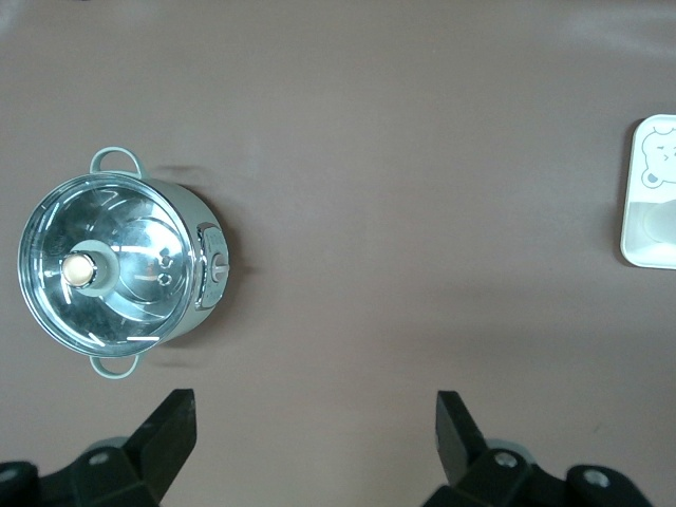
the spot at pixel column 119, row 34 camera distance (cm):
64.3
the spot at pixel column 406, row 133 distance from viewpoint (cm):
62.1
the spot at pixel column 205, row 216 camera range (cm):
59.4
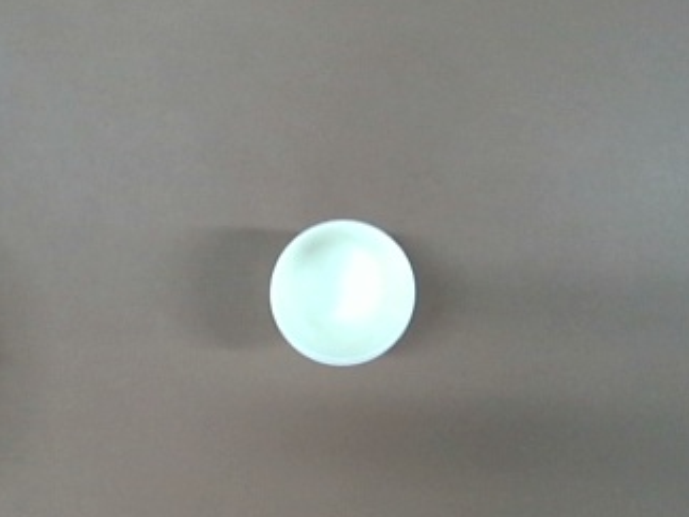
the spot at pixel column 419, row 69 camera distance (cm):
52.2
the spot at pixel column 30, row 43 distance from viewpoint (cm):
49.4
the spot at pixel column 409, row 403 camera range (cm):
53.5
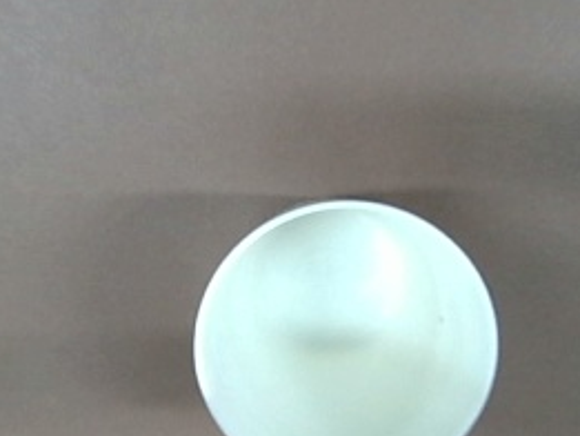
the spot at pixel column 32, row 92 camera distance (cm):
28.7
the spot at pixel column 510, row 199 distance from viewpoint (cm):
29.7
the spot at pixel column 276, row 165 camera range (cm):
29.3
